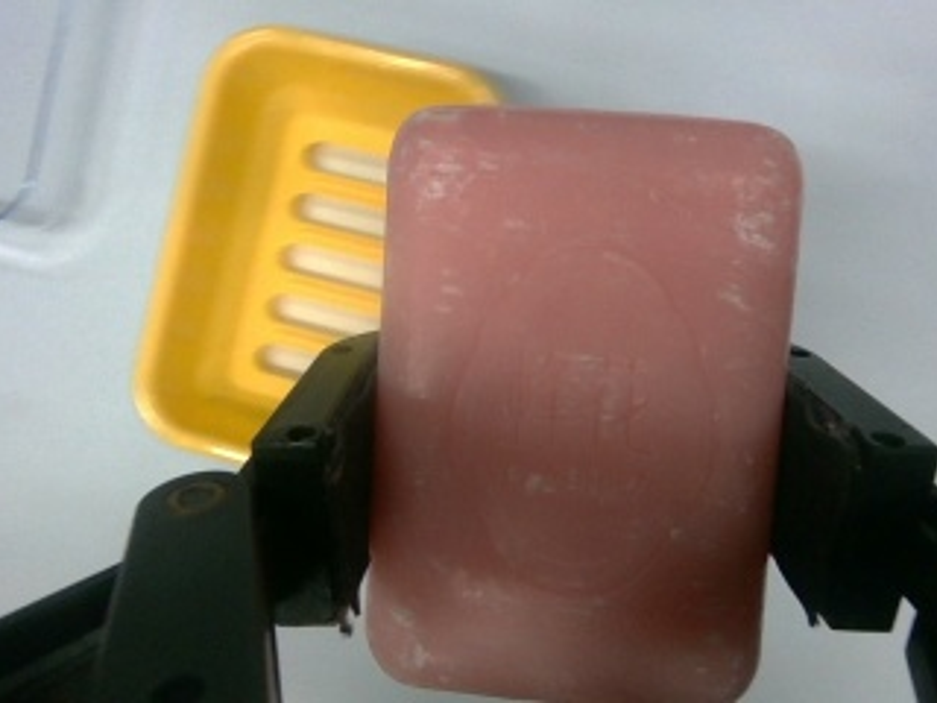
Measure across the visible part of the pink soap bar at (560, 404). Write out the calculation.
Real size ≈ 4.6 cm
Edge pixels: (380, 394), (780, 418)
Size in the image = √((780 − 380)² + (418 − 394)²) = 401 px
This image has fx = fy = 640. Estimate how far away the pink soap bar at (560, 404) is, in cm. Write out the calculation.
Distance from the camera = focal length × real size ÷ size in the image = 640 × 4.6 ÷ 401 = 7.3 cm
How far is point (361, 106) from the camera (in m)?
0.204
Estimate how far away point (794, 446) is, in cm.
7.3
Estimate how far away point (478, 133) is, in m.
0.069
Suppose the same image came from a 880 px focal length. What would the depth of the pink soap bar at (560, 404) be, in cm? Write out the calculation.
Distance from the camera = focal length × real size ÷ size in the image = 880 × 4.6 ÷ 401 = 10.1 cm
